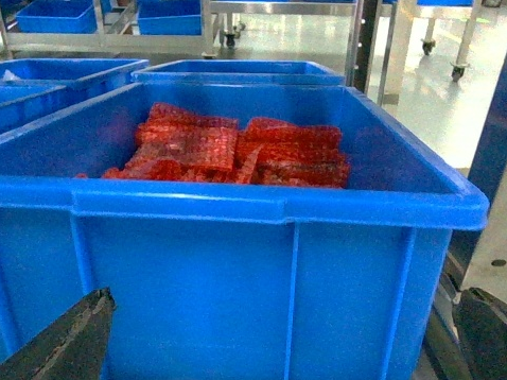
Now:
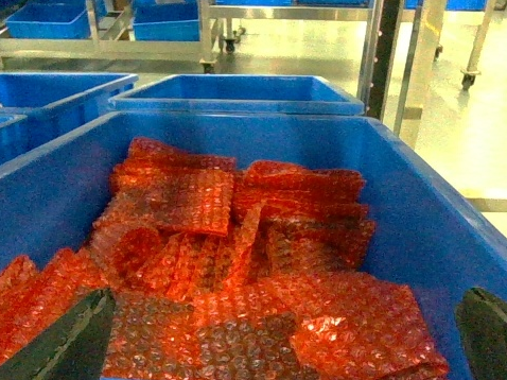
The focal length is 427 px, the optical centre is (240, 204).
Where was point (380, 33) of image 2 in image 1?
[362, 21]
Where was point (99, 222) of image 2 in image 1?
[130, 163]
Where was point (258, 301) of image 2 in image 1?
hidden
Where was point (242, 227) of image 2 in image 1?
[243, 166]
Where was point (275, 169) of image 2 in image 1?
[269, 125]
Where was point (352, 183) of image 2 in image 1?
[332, 135]
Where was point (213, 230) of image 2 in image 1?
[221, 167]
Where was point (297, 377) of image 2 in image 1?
hidden
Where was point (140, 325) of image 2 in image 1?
hidden
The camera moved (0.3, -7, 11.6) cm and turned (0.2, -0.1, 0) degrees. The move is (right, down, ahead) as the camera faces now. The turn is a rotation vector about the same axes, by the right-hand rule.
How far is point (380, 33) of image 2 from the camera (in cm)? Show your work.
In image 1: (362, 21)
Lens distortion: small
Corrected for the turn = (362, 21) rotated by (-0.2, 0.1, 0) degrees = (363, 23)
Shift in x = 363 − 380 = -17 px
Pixels from centre = 363 − 240 = 123 px
Depth = (focal length × move right − pixels from centre × move ahead) ÷ shift = (427 × 0.3 − 123 × 11.6) ÷ (-17) = (128.1 − 1426.8) ÷ (-17) = -1298.7 ÷ (-17) = 76.4 cm
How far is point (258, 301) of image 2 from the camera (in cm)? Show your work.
In image 1: hidden, so can't triangulate
Depth ≈ 29.7 cm
